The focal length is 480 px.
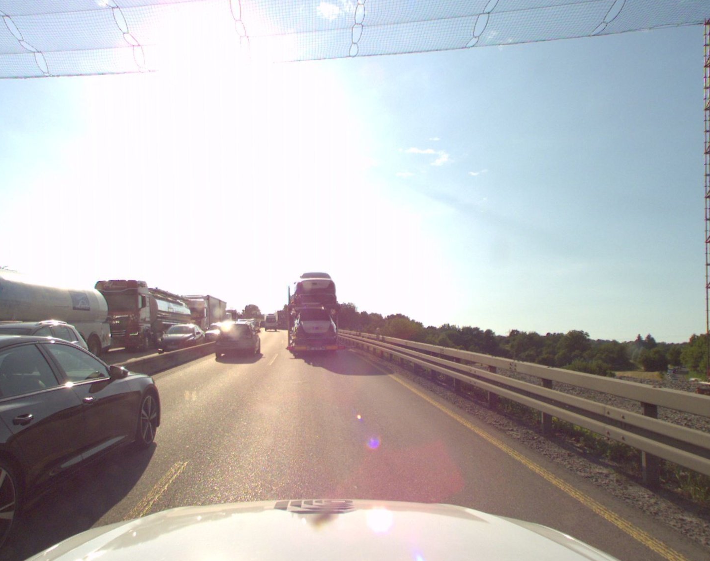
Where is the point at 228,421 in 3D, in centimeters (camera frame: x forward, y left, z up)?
(707, 195, -215)

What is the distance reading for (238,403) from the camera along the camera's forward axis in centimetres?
882

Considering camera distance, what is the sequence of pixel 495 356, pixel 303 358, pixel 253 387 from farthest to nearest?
1. pixel 303 358
2. pixel 253 387
3. pixel 495 356

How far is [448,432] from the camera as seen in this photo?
21.3 ft

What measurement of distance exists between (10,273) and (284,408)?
11.1m

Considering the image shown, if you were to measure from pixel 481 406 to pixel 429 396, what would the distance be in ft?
4.00

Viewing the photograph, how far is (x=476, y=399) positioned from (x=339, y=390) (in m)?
2.93

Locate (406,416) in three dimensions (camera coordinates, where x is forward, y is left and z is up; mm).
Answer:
(7678, -792, -2165)

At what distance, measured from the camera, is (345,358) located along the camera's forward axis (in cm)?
1982

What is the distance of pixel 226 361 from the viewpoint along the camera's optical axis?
18.3 metres

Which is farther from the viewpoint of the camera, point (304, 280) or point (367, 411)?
point (304, 280)

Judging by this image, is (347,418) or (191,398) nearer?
(347,418)

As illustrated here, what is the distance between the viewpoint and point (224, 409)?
8158 mm

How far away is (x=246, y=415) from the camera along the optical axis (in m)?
7.46

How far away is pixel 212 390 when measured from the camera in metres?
10.4

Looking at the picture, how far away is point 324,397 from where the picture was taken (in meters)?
9.57

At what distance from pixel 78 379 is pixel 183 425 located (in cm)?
300

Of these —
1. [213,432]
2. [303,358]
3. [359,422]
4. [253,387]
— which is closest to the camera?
[213,432]

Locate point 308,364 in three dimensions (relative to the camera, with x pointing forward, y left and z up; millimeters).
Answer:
(17278, 1758, -3034)

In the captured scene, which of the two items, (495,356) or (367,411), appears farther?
(495,356)

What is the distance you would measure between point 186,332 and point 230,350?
18.3ft

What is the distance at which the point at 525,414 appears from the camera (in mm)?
7679

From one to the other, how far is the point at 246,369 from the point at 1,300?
7231 millimetres
